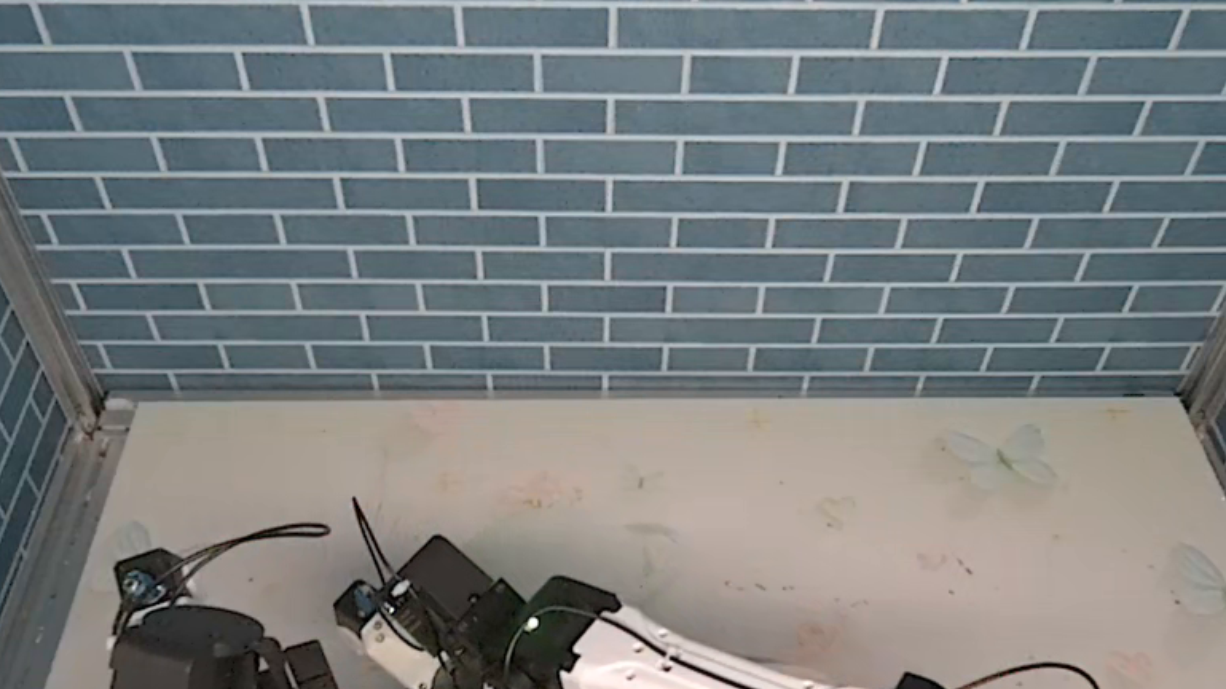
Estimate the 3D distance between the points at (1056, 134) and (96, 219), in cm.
88.4
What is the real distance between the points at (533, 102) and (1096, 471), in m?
0.67
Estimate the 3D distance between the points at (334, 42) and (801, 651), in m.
0.65
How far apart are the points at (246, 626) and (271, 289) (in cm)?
66.3
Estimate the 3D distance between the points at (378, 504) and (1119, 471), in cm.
75.2
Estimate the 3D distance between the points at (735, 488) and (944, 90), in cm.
41.1
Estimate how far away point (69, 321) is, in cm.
118.9
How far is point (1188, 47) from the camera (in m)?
0.98
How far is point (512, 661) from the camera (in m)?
0.67
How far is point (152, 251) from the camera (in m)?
1.13
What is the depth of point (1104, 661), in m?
1.04
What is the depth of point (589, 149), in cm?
104.4
